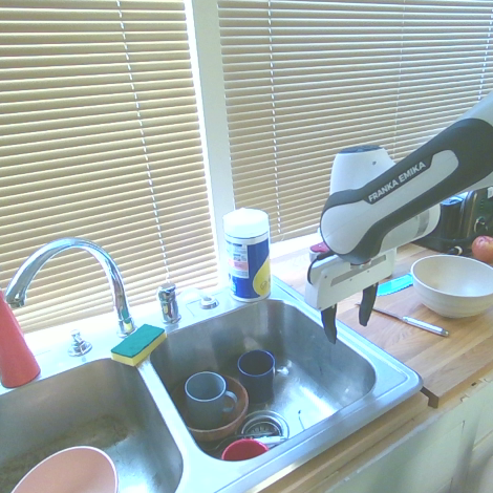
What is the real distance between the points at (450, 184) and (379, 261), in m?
0.34
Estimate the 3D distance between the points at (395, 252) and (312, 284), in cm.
18.5
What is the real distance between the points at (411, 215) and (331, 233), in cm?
11.1
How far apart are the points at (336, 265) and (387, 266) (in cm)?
13.9
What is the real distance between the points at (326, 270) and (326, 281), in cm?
2.1
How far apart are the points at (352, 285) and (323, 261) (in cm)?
8.4
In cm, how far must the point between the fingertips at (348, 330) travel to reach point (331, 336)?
5.4
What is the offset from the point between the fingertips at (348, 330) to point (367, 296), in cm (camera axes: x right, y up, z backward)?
3.3, 6.7, 1.2
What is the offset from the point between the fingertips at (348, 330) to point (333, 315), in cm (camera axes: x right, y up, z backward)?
-4.0, 4.1, 6.2
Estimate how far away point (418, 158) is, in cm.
44.0
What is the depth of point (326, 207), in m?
0.56
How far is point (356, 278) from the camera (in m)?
0.71
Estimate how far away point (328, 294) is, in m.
0.69
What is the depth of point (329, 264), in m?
0.67
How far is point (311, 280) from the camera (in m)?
0.67
